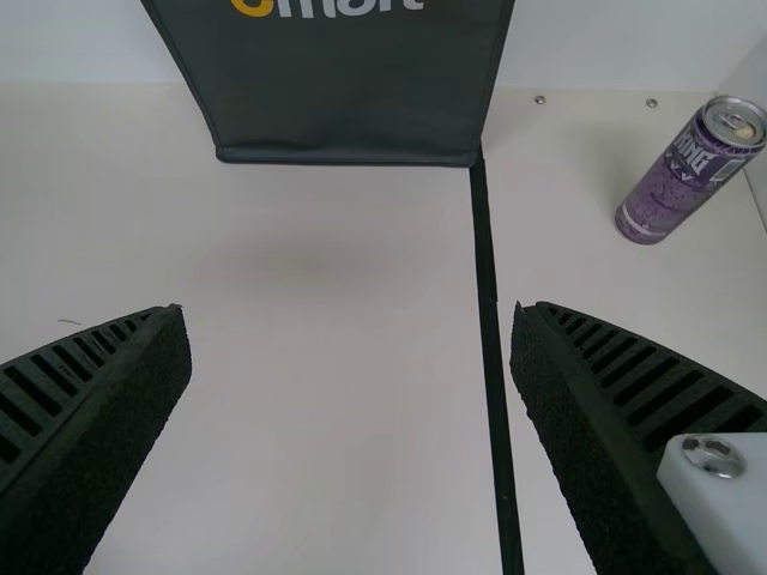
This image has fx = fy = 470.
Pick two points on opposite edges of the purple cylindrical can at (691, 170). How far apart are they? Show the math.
Actual span ~ 5.7 cm
Endpoints: (669, 146), (714, 194)
Span in pixels = sqrt((714 - 669)**2 + (194 - 146)**2) = 66 px
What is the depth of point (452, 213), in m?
0.514
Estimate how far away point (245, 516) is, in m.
0.387
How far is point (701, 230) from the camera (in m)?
0.510
